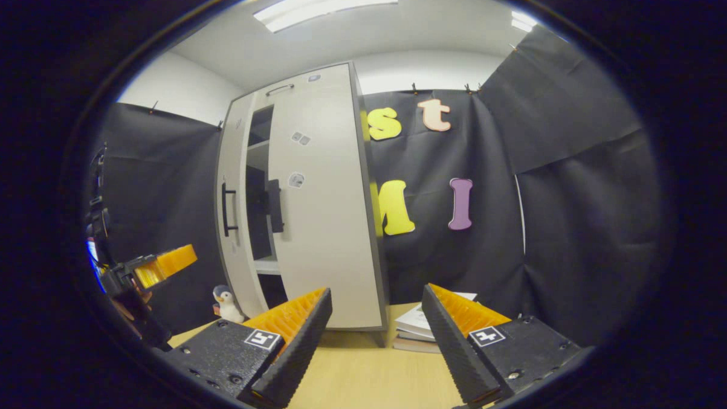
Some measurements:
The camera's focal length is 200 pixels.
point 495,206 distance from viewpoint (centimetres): 82.8
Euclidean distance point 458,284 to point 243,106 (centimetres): 138.2
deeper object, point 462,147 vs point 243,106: point 462,147
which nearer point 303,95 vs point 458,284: point 303,95
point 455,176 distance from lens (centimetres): 88.6
